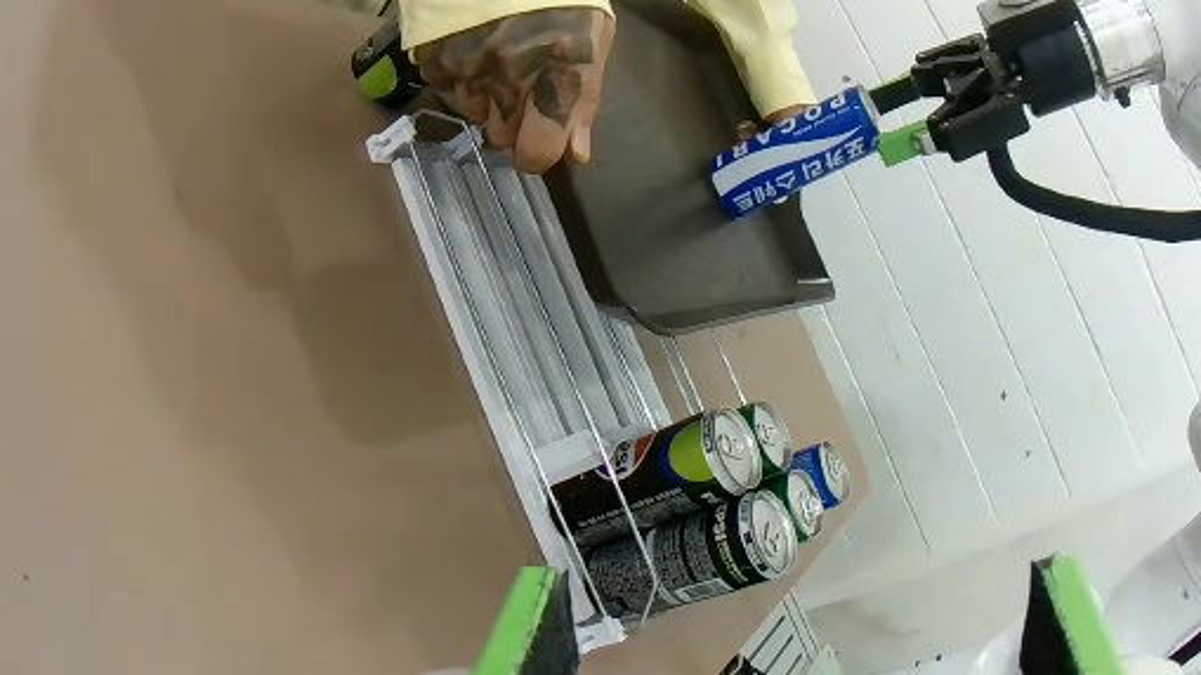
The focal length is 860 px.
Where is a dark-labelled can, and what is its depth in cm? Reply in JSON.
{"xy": [692, 466], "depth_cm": 49.4}
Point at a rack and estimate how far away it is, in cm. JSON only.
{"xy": [562, 374], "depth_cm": 63.9}
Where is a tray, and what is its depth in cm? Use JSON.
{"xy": [661, 256], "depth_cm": 53.7}
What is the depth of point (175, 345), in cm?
37.8
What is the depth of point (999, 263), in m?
1.839
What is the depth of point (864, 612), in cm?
206.0
